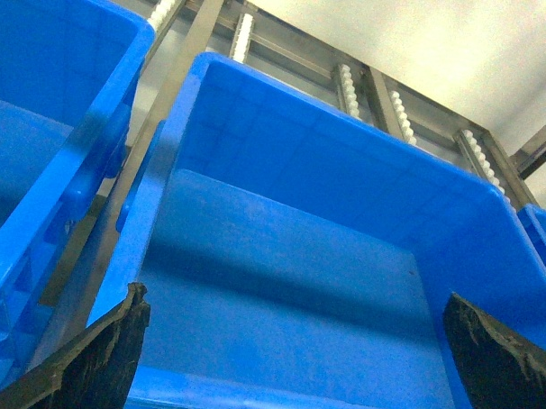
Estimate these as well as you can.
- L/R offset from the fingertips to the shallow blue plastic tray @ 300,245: Right: 36 mm.
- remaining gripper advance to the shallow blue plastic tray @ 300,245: 332 mm.
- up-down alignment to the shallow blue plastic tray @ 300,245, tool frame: Down: 199 mm.
